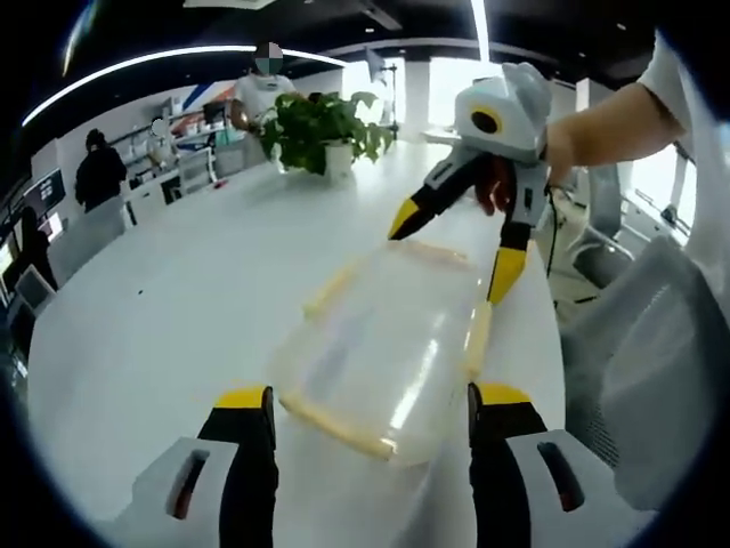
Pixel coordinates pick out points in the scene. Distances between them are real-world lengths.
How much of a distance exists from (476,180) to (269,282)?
0.270 m

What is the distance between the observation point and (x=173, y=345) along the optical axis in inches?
7.96

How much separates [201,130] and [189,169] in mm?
2503

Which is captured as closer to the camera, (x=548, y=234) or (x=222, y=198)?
(x=222, y=198)

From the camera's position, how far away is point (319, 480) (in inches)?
4.75

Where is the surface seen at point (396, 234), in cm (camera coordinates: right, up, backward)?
(2.5, 3.9, -23.8)

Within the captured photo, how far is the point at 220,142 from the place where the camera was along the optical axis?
272.1 centimetres

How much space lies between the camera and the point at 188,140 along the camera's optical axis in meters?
3.137

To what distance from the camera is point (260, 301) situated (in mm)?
267

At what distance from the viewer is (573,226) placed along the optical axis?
2284 mm

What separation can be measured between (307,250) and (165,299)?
24.0 cm

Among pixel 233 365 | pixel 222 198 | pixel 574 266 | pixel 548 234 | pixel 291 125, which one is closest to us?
pixel 233 365

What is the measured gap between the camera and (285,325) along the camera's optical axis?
239 mm

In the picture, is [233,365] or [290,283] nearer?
[233,365]

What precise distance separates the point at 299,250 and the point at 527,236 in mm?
304

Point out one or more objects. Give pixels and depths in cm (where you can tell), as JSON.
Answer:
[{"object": "potted plant", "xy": [323, 130], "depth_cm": 53.0}, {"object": "white worktop", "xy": [171, 297], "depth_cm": 26.7}, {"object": "clear container", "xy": [382, 343]}]

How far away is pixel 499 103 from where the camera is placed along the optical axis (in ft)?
0.398

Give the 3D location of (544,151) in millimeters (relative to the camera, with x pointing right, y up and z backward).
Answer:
(155, 110, -155)
